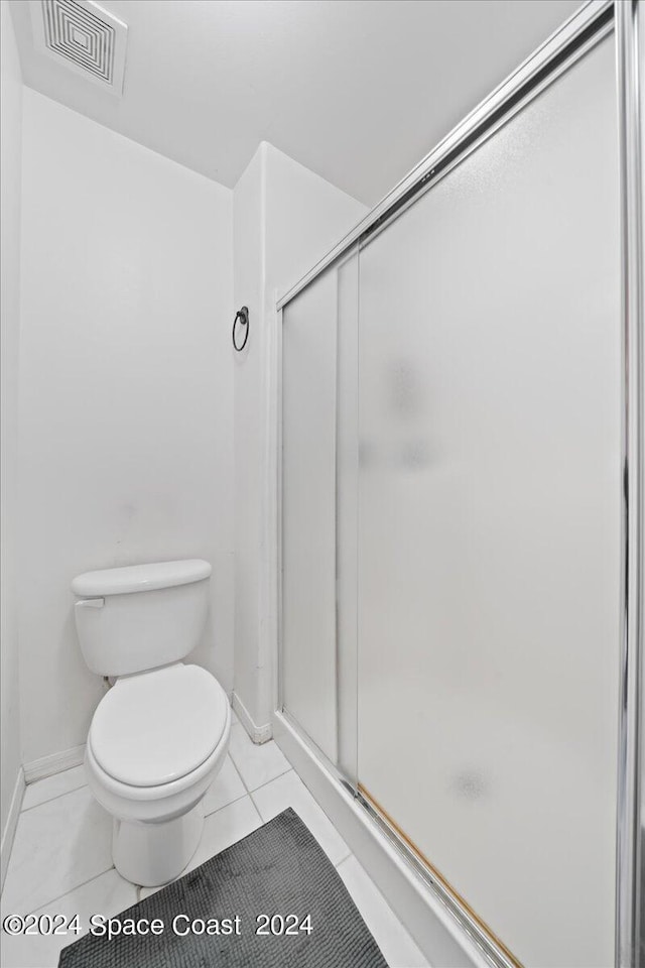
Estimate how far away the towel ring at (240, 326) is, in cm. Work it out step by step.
Opposite edges: (240, 307), (240, 353)
Actual span: about 18.3 cm
Span in pixels = 353 - 307 = 46 px
Focal length: about 390 px
Distance = focal length * actual span / span in pixels = 390 * 18.3 / 46 = 155.2 cm
